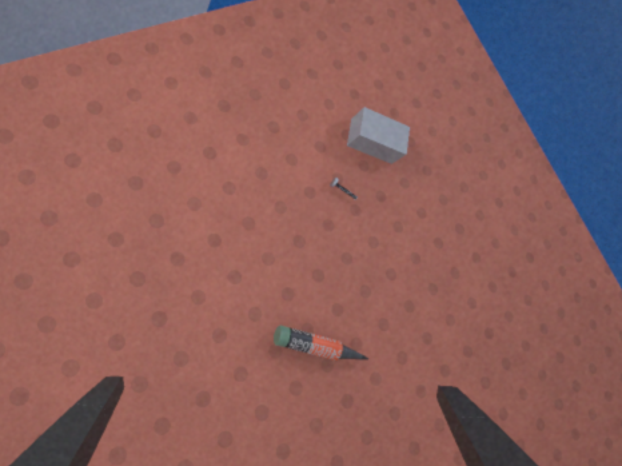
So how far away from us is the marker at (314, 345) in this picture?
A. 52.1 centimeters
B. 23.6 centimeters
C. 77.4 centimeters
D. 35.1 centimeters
D

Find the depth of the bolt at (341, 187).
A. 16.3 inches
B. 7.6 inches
A

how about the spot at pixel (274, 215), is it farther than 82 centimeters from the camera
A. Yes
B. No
B

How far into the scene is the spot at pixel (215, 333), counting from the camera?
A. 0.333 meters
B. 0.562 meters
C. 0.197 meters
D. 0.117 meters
A

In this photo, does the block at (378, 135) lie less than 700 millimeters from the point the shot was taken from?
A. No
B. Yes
B

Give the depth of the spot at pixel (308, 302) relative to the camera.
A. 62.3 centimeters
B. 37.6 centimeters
B

